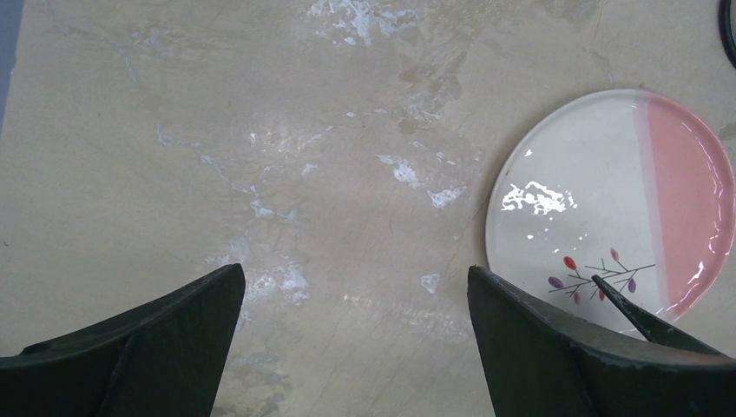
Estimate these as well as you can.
Question: How much left-right adjustment before the fingers are lined up with the cream-and-pink plate near x=612, y=204?
Answer: Right: 206 mm

Question: Please report the distance between the lens and the cream-and-pink plate near x=612, y=204.
Answer: 308 mm

